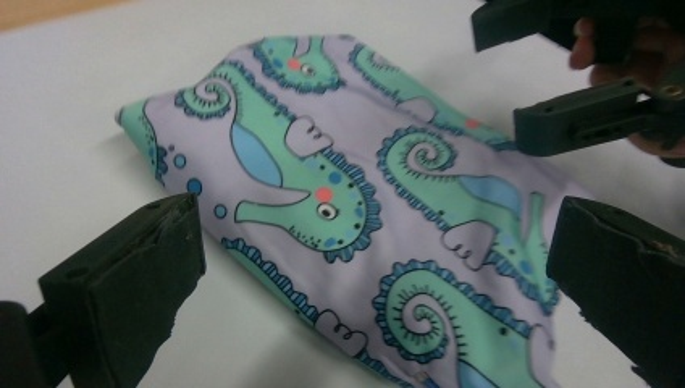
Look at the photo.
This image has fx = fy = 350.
The cloth seen at 364,201 lies at roughly 0.16 m from the camera.
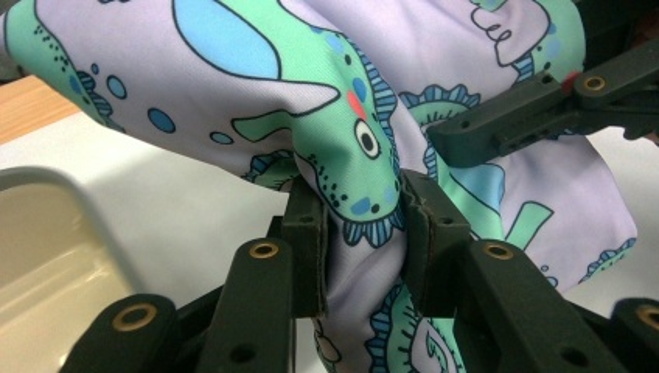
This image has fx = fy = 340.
The cloth seen at 327,100 lies at roughly 0.07 m from the camera.
